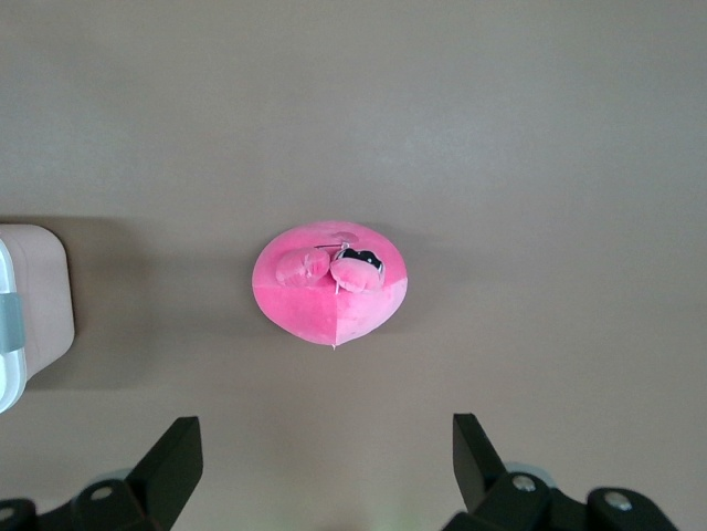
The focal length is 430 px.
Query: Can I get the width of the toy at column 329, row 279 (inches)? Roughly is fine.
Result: 7 in.
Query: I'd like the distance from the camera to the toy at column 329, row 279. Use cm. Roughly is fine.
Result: 44 cm.
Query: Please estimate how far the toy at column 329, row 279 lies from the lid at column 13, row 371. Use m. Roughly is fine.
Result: 0.38 m.
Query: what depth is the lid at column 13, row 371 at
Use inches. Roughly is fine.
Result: 19 in.
